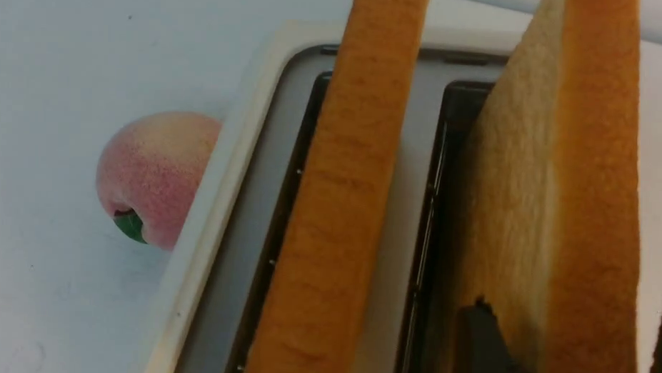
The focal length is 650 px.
[INFO] estimated 3D distance, the point at [66, 89] to the point at [618, 133]: 43.2 centimetres.
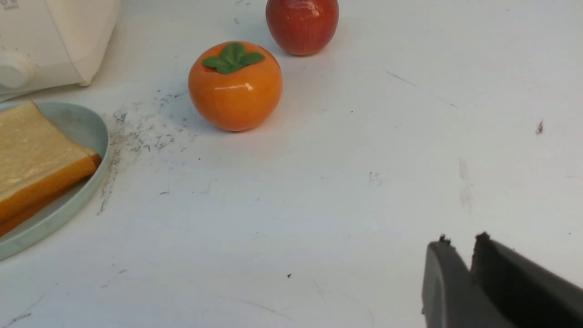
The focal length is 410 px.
[INFO] estimated 3D distance, the point at [329, 89] to the point at [28, 87]: 31.0 centimetres.
